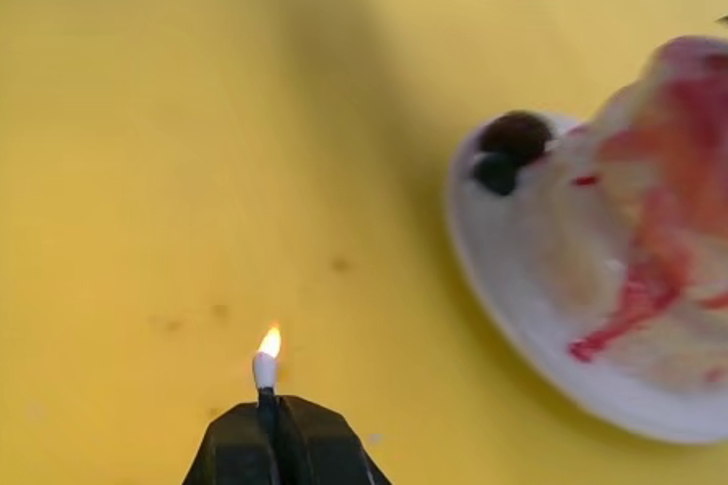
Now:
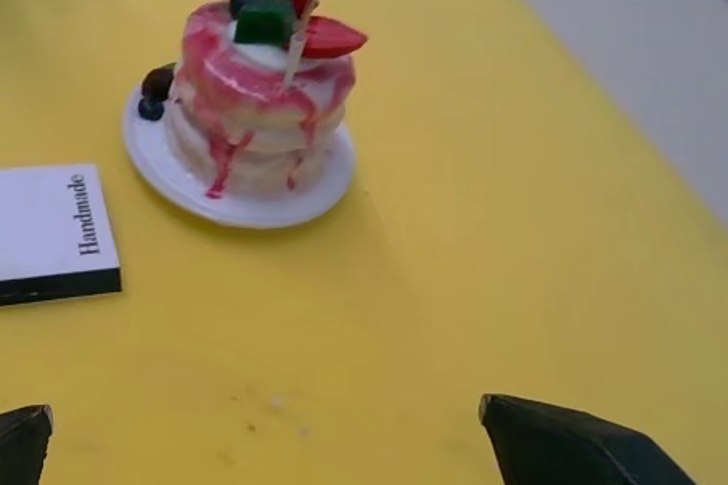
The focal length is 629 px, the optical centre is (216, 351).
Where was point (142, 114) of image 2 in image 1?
[482, 179]
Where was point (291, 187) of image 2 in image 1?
[710, 380]
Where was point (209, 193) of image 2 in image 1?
[574, 348]
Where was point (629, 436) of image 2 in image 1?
on the gripper
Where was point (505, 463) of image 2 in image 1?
on the gripper
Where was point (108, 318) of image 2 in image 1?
out of view
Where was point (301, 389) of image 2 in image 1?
out of view
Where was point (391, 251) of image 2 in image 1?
out of view
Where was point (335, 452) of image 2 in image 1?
out of view
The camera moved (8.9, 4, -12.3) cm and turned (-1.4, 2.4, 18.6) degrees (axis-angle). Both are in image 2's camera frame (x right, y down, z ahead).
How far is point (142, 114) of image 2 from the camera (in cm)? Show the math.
In image 1: (482, 179)
Lens distortion: small
With the camera's turn undone = (482, 179) rotated by (1.4, -2.4, -18.6) degrees = (384, 94)
Shift in x = 384 − 142 = 242 px
Pixels from centre = 384 − 216 = 168 px
Depth = (focal length × move right − pixels from centre × move ahead) ÷ shift = (629 × 8.9 − 168 × (-12.3)) ÷ 242 = (5598.1 − (-2066.4)) ÷ 242 = 7664.5 ÷ 242 = 31.7 cm
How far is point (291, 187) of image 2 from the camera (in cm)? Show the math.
In image 1: (710, 380)
Lens distortion: too large to triangulate
Estimated depth ≈ 29.9 cm
